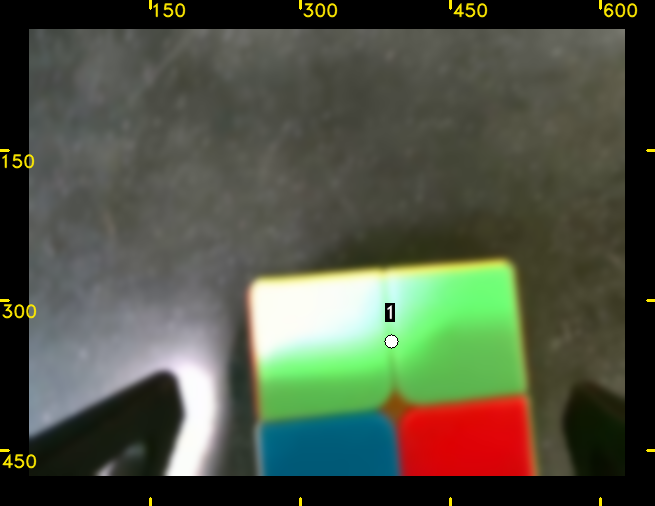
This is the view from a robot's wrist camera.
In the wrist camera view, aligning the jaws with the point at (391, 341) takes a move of 0.3 centimetres to the right and 2.5 centimetres up.
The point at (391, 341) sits 7.6 centimetres from the camera.
